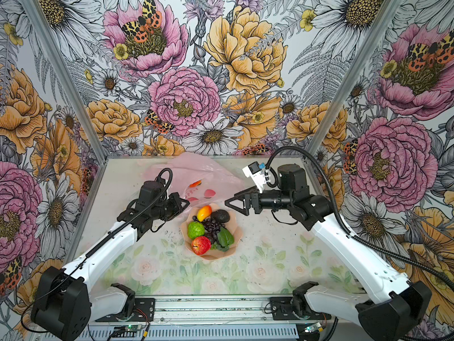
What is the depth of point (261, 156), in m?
1.30
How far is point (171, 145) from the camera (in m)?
1.23
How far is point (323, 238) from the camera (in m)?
0.50
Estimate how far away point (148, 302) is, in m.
0.76
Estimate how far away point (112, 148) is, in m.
1.25
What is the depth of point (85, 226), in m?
0.97
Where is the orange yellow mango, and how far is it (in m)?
(204, 212), 0.920 m
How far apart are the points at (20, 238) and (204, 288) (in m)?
0.64
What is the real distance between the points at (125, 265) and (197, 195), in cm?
44.1
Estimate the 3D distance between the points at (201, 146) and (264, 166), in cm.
64.7
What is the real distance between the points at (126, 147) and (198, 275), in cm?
79.9
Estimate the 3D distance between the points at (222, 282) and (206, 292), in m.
0.07
